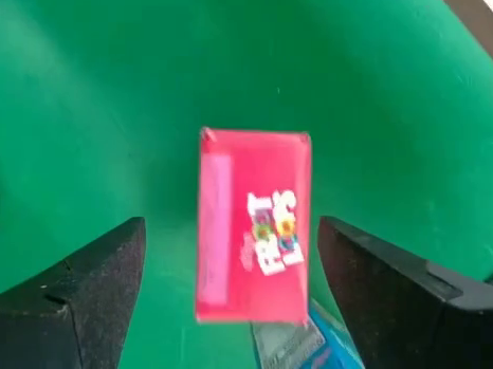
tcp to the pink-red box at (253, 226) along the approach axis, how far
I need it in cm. Around 1.5 cm.
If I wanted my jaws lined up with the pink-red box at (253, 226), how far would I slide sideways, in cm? 0.6 cm to the right.
